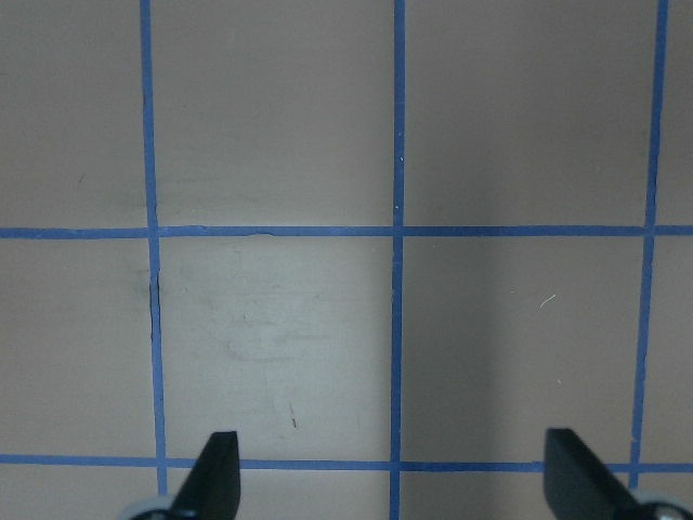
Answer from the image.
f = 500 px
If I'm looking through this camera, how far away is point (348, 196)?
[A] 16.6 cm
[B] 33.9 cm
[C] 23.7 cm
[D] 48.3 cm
D
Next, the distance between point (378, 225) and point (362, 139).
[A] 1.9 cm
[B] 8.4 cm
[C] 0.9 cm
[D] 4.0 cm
B
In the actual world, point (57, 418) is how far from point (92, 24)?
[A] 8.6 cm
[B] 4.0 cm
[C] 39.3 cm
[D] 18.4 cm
C
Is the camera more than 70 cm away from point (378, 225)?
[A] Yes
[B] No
B
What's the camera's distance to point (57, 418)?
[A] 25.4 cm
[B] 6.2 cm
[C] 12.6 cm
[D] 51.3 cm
D
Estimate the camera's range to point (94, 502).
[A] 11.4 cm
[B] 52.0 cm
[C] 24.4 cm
B
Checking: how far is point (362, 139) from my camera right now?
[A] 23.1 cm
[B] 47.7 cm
B
